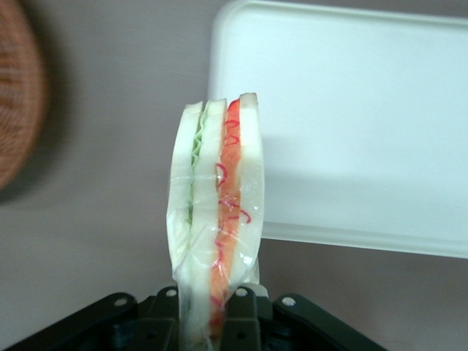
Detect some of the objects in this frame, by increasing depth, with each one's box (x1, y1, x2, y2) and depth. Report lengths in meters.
1. brown wicker basket: [0, 0, 45, 190], 0.274 m
2. white plastic tray: [209, 1, 468, 257], 0.325 m

